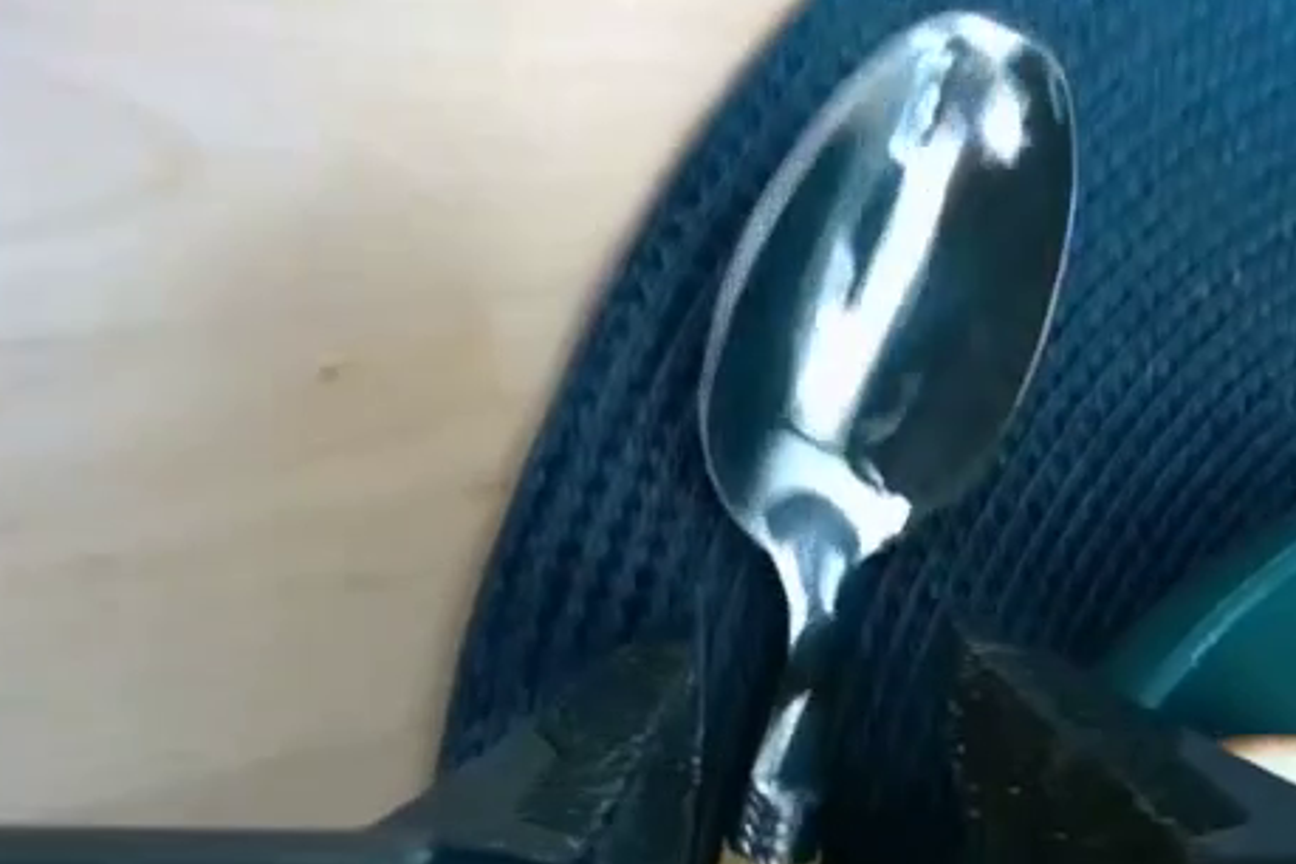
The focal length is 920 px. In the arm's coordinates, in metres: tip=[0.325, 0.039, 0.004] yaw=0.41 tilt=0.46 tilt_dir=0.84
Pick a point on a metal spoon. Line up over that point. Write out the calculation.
Metal spoon: at (899, 264)
Where the gripper would land: (818, 642)
Offset right in the image ≈ 0.008 m
Offset up in the image ≈ 0.044 m
Image right, in the arm's axes = (cos(yaw), sin(yaw)) = (cos(0.41), sin(0.41)) = (0.917, 0.399)
Image up, in the arm's axes = (-sin(yaw), cos(yaw)) = (-0.399, 0.917)
Move = offset right × image right + offset up × image up = 0.008 × (0.917, 0.399) + 0.044 × (-0.399, 0.917) = (-0.010, 0.044) m
Goal = tip + move = (0.325, 0.039) + (-0.010, 0.044) = (0.315, 0.083) m
Length of the move = √((-0.010)² + 0.044²) = 0.045 m
Lined up already (within 0.02 m)? 0.045 ≥ 0.02, so no
